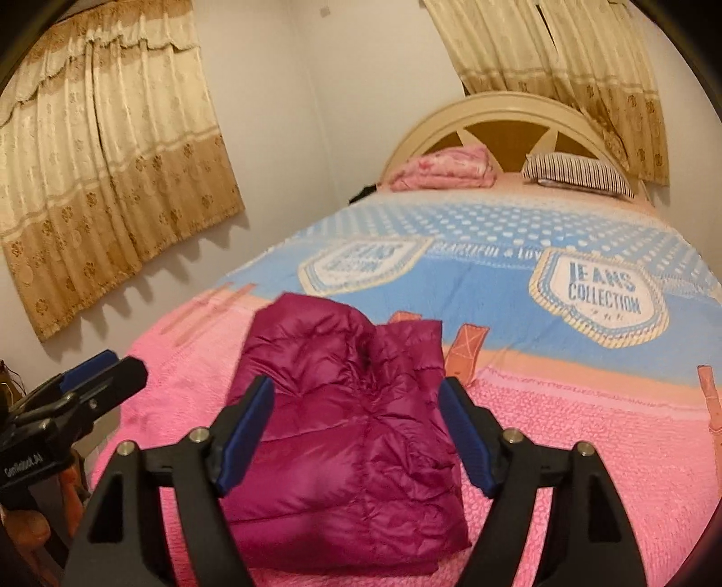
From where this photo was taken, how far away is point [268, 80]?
approximately 145.6 cm
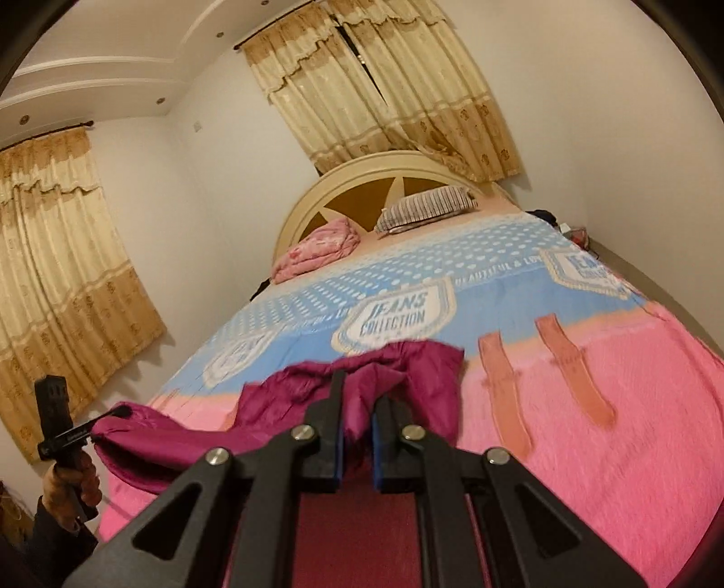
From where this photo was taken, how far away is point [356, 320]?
approximately 77.1 cm
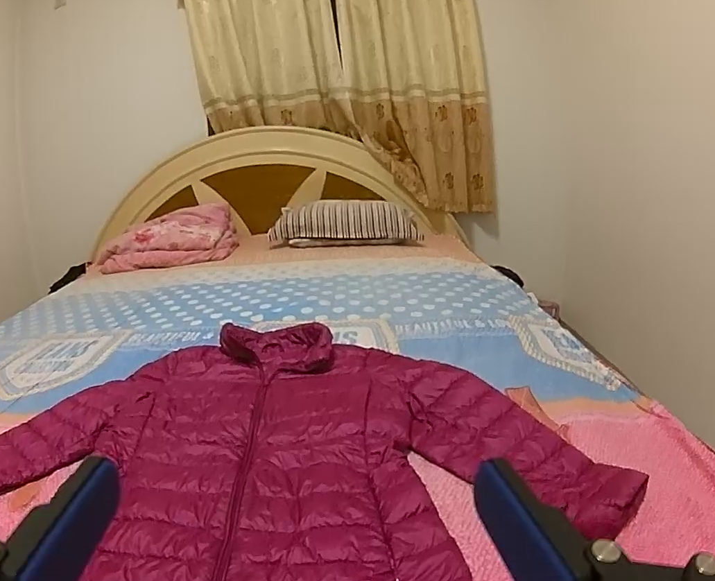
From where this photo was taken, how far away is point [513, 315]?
approximately 96.1 cm
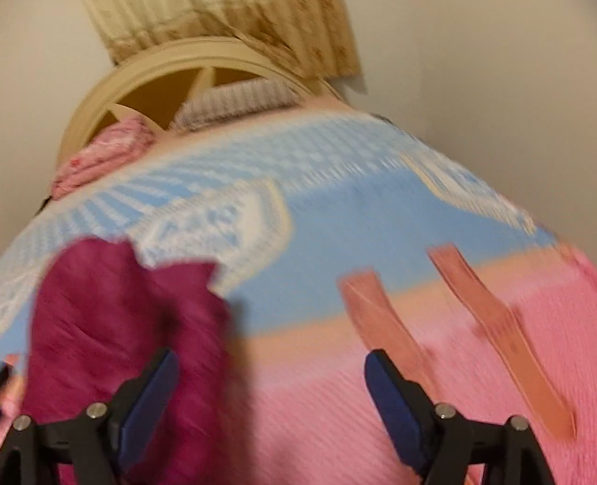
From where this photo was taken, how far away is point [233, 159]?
approximately 75.1 cm
